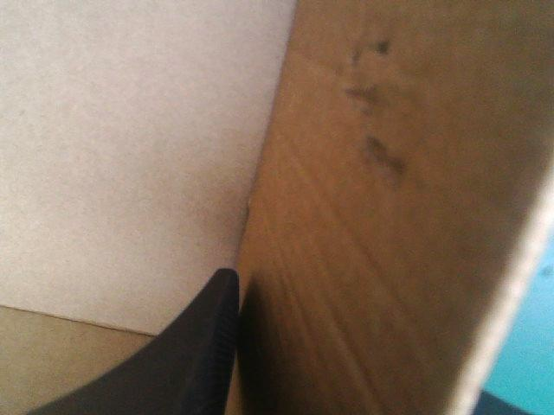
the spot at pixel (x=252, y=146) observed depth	13.9 centimetres.
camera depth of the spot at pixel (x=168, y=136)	14.0 centimetres.
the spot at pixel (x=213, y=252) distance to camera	15.3 centimetres.
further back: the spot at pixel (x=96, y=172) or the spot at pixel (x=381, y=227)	The spot at pixel (x=96, y=172).
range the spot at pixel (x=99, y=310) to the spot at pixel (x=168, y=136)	7.6 centimetres.
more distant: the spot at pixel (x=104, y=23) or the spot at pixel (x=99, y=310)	The spot at pixel (x=99, y=310).
